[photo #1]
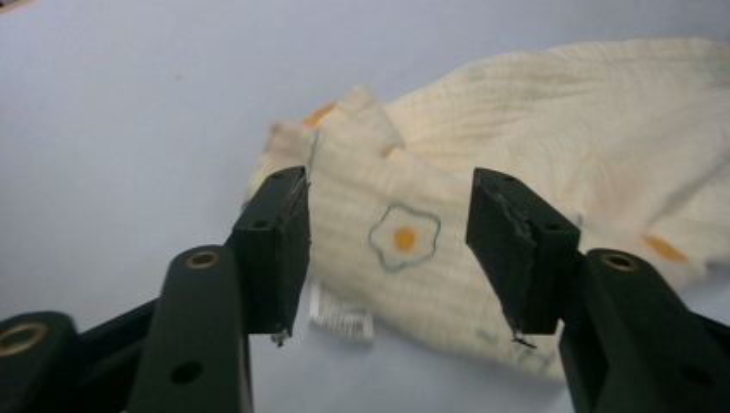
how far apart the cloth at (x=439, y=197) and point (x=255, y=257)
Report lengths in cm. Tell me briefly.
Around 13.0cm, point to point.
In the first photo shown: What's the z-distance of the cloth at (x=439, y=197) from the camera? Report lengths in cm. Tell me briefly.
Roughly 19.1cm.
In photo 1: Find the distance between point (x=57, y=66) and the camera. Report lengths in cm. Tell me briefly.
Roughly 23.8cm.
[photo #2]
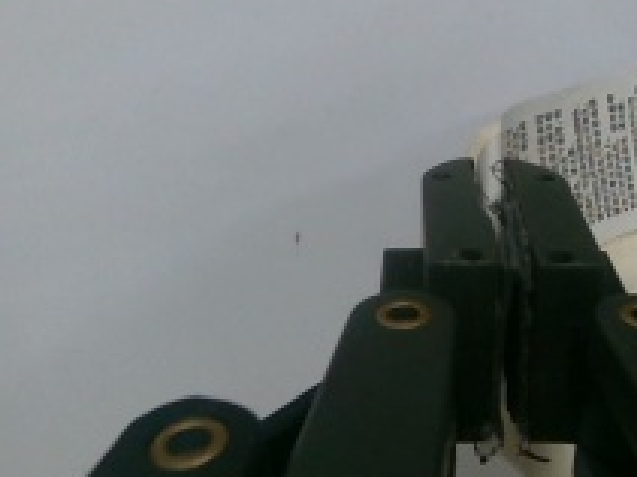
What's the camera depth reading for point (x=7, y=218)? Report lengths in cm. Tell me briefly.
Roughly 17.5cm.
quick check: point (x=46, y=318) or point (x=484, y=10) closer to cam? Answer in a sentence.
That's point (x=46, y=318).
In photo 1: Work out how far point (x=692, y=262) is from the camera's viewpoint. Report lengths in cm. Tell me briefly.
18.8cm, roughly.
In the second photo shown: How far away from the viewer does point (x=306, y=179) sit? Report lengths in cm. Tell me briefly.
Roughly 17.6cm.
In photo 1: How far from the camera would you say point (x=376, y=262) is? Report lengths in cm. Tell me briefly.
Depth: 18.1cm.
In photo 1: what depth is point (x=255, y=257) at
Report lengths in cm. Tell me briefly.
About 7.8cm from the camera.
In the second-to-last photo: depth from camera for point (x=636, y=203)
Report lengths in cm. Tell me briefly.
20.5cm from the camera.
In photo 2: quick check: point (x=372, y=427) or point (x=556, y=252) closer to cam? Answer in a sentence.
Point (x=372, y=427) is nearer.
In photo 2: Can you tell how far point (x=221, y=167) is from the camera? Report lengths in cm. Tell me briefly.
18.0cm, roughly.
